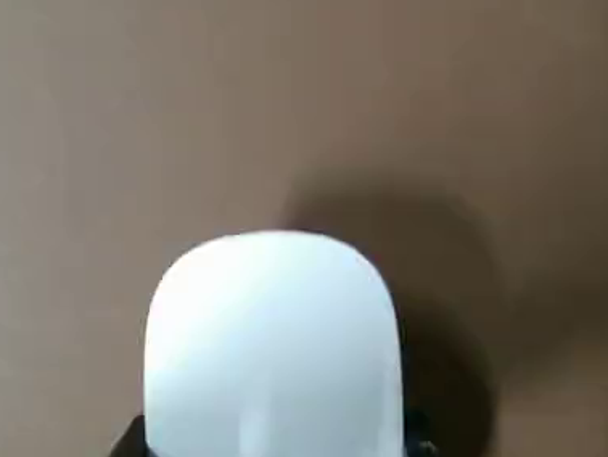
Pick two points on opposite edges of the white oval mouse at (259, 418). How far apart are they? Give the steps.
Physical size ≈ 5.8 cm
Edges: (145, 423), (401, 413)
Size in pixels = √((401 − 145)² + (423 − 413)²) = 256 px
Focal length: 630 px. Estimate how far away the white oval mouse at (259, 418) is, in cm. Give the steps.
Distance from the camera = focal length × physical size ÷ size in pixels = 630 × 5.8 ÷ 256 = 14.3 cm
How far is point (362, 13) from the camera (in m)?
0.166
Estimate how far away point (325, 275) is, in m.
0.140
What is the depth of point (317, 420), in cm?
14.1
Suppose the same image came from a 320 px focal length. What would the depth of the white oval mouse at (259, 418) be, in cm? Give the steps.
Distance from the camera = focal length × physical size ÷ size in pixels = 320 × 5.8 ÷ 256 = 7.2 cm
